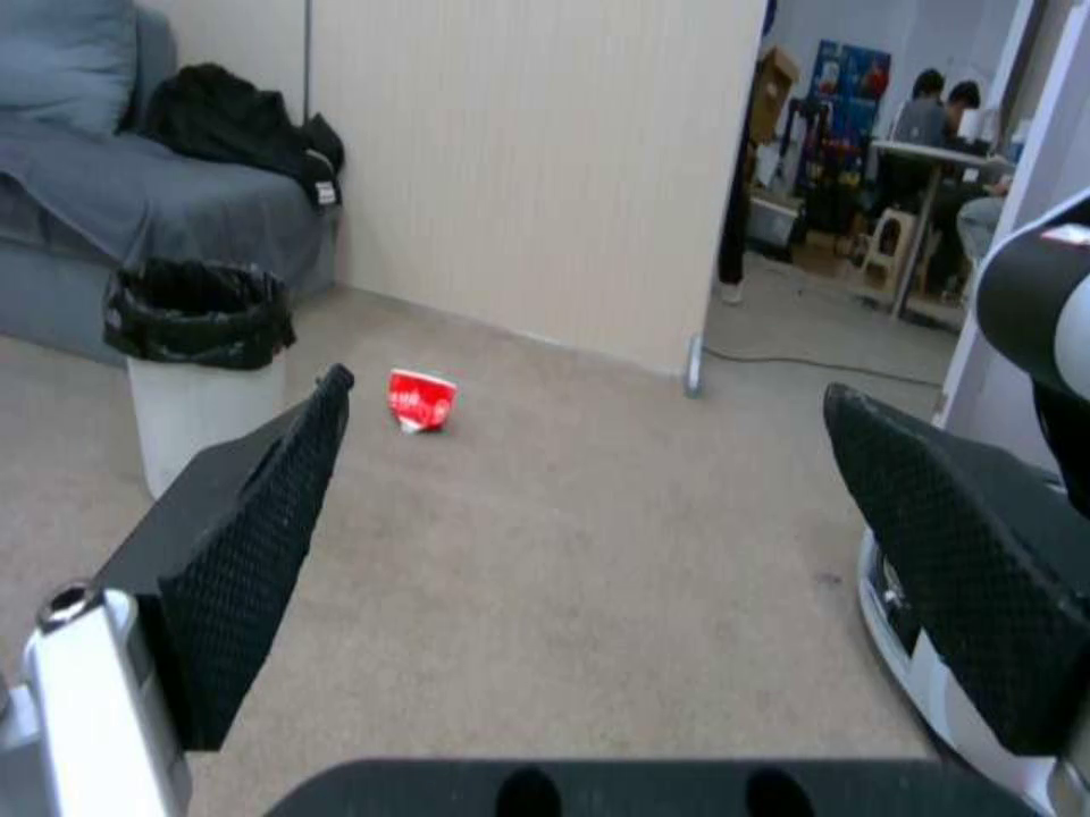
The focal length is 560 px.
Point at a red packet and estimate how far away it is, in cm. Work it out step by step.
Pixel: (421, 398)
Opposite edges: (388, 396), (450, 412)
Size in pixels = √((450 - 388)² + (412 - 396)²) = 64 px
Actual size ≈ 14.1 cm
Depth = focal length × actual size / size in pixels = 560 × 14.1 / 64 = 123.4 cm
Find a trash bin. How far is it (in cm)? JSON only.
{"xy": [202, 333], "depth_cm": 74.7}
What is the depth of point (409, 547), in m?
0.87
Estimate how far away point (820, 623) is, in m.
0.91
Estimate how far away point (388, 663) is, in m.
0.70
